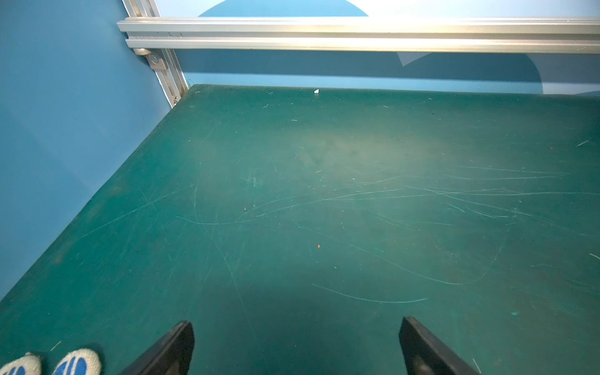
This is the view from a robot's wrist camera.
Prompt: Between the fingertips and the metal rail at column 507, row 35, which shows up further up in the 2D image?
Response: The metal rail at column 507, row 35

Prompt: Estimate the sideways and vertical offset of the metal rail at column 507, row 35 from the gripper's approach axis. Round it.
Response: Right 26 cm; up 14 cm

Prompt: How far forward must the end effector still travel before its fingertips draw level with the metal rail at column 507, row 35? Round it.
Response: 26 cm

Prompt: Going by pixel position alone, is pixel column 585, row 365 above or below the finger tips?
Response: Below

